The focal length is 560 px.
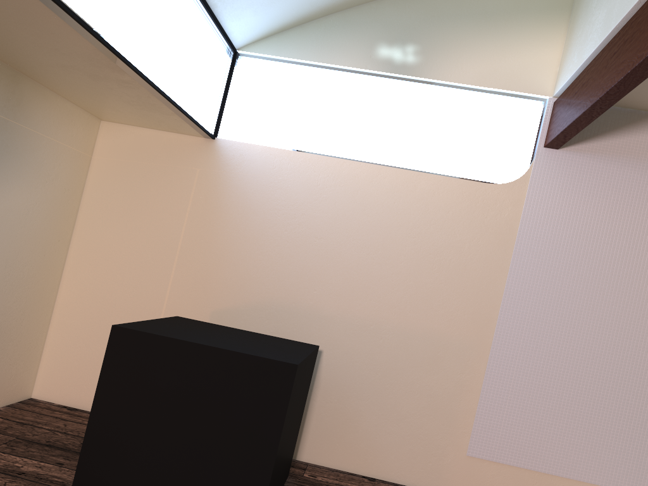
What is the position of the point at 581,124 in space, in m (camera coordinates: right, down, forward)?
(1.36, -0.74, 2.95)

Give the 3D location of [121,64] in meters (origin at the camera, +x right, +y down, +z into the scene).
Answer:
(-0.90, -0.89, 2.48)

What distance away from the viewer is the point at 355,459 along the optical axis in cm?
353

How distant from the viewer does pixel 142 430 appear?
8.25 ft

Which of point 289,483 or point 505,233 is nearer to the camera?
point 289,483

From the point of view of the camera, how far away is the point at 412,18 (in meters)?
3.65

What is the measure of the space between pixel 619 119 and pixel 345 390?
2.37m

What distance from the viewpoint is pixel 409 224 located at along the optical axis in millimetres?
3520

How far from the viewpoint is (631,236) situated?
3368mm

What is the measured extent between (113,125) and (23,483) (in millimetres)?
2301

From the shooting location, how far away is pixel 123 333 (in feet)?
8.29

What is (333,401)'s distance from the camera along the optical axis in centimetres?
354

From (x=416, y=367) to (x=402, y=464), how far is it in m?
0.61

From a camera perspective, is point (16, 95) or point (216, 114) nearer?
point (16, 95)

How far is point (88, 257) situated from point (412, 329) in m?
2.18

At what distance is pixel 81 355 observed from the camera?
3.72m

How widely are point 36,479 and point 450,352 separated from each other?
7.63 feet

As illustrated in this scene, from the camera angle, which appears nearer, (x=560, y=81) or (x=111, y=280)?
(x=560, y=81)

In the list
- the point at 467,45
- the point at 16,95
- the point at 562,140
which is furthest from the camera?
the point at 467,45

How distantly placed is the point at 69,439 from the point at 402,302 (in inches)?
82.3

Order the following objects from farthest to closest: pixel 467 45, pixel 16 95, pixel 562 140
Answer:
pixel 467 45
pixel 562 140
pixel 16 95

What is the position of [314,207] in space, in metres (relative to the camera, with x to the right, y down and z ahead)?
(-0.06, -0.37, 3.59)

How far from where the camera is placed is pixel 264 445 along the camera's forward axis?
8.06 ft
